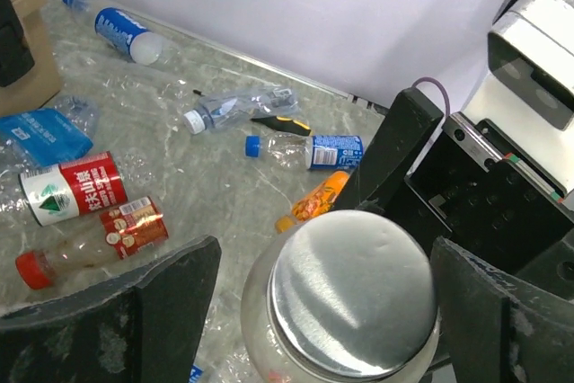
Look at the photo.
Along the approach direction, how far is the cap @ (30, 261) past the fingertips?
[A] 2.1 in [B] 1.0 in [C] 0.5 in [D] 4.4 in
[D]
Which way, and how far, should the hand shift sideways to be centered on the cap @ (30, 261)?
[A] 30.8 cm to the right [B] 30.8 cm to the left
[B]
